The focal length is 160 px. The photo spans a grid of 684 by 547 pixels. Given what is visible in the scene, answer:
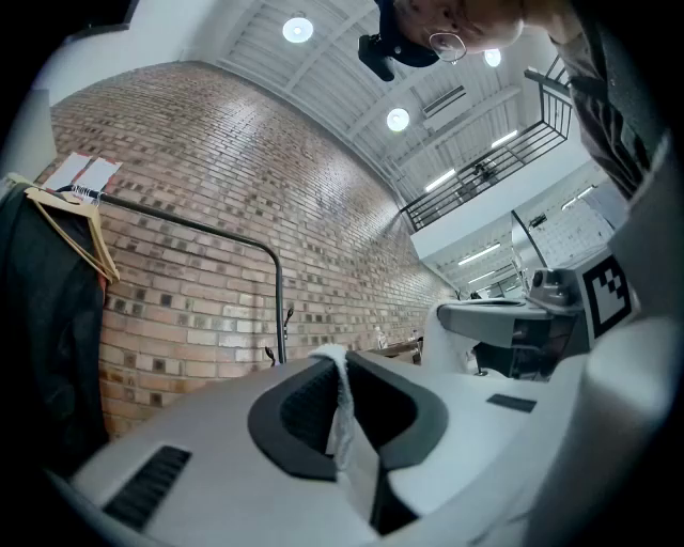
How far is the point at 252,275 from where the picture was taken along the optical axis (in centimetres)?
72.7

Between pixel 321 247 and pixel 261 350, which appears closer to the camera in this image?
pixel 261 350

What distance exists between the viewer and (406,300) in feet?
6.07

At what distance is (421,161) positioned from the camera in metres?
4.33

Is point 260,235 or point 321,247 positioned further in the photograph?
point 321,247

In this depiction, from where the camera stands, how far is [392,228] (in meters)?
2.69

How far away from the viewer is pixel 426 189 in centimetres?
508.9

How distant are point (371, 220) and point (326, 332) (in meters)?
1.67

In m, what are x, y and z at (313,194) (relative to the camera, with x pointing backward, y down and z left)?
(-1.394, -0.689, 0.249)

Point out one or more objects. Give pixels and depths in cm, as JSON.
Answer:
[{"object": "rail", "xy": [195, 223], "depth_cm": 43.8}]

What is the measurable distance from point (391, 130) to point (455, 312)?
5.32 meters

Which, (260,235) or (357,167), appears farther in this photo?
(357,167)

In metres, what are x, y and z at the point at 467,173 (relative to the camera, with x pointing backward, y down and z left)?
(-2.901, -2.285, -3.001)

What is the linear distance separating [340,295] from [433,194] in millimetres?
4043

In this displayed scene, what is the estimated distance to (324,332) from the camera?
2.892ft

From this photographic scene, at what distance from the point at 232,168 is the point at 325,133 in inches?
113.33

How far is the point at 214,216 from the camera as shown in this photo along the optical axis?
682mm

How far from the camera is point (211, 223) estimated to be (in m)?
0.66
